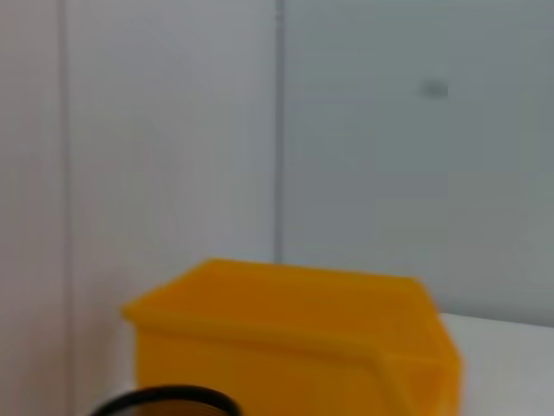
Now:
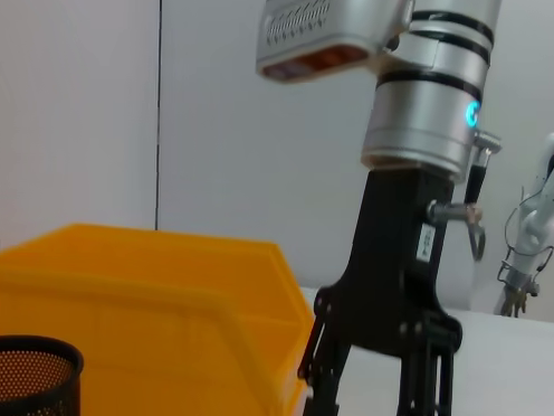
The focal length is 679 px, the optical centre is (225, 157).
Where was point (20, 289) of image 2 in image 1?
[168, 332]
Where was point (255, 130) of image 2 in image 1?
[375, 152]
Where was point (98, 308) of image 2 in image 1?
[245, 352]
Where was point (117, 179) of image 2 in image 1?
[239, 208]
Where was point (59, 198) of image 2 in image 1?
[188, 231]
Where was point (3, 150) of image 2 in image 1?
[137, 190]
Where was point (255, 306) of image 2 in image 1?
[397, 345]
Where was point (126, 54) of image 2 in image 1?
[243, 84]
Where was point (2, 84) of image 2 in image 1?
[134, 127]
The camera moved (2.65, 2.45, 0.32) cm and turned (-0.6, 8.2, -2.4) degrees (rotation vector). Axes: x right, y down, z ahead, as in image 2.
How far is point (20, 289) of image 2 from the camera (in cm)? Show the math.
Same point in image 1: (168, 332)
Lens distortion: small
Corrected for the turn = (168, 332) rotated by (0.6, -8.2, 2.4) degrees = (61, 324)
Shift in x = 61 - 20 = 41 px
Pixels from centre = 61 - 225 = -164 px
Depth = (focal length × move right - pixels from centre × move ahead) / shift = (679 × 2.65 - (-164) × 0.32) / 41 = (1799.35 - (-52.48)) / 41 = 1851.83 / 41 = 45.2 cm
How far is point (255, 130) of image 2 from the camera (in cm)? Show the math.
Same point in image 1: (375, 152)
Lens distortion: small
Corrected for the turn = (375, 152) rotated by (0.6, -8.2, 2.4) degrees = (276, 149)
Shift in x = 276 - 255 = 21 px
Pixels from centre = 276 - 225 = 51 px
Depth = (focal length × move right - pixels from centre × move ahead) / shift = (679 × 2.65 - 51 × 0.32) / 21 = (1799.35 - 16.32) / 21 = 1783.03 / 21 = 84.9 cm
